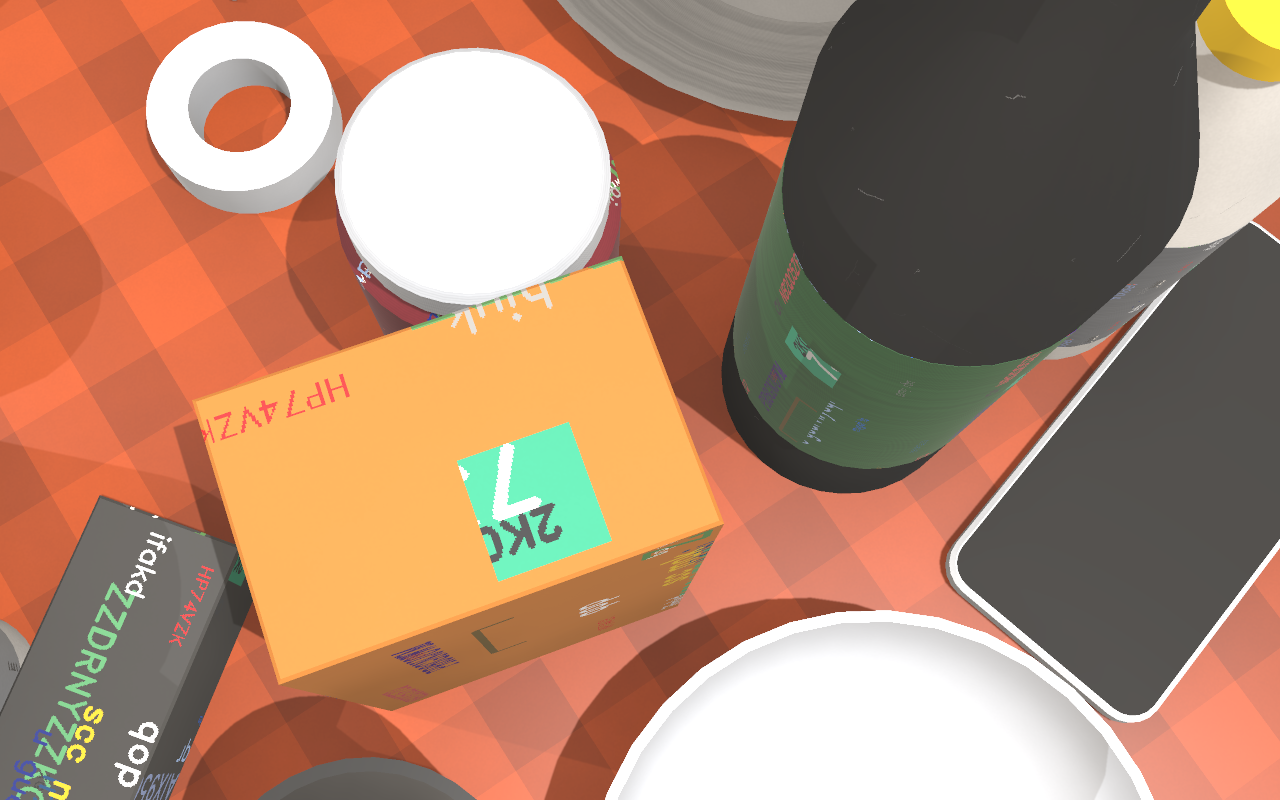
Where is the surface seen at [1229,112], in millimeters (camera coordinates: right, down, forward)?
(130, -64, 319)

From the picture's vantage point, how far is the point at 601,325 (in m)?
0.291

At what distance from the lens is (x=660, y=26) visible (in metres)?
0.468

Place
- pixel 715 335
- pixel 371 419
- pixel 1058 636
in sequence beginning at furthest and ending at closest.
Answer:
pixel 715 335
pixel 1058 636
pixel 371 419

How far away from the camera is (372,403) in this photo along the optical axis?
0.937ft

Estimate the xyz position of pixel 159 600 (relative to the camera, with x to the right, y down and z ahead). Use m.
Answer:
(-0.132, 0.055, 0.398)

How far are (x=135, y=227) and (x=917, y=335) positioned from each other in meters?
0.280

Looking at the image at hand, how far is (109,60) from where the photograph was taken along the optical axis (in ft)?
1.557

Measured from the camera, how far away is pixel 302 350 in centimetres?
45.3

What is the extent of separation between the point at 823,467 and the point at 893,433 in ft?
0.180

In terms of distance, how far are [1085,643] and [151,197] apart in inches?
12.71

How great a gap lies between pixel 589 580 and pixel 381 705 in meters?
0.129

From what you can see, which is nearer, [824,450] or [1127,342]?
[824,450]

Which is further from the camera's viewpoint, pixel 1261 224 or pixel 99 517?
pixel 1261 224

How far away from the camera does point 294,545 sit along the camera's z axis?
0.913ft

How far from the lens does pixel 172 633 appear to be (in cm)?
39.6

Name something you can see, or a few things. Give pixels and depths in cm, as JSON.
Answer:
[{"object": "phone", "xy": [1145, 493], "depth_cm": 44.2}, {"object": "jar", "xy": [471, 185], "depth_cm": 32.9}]

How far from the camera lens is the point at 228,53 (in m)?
0.456
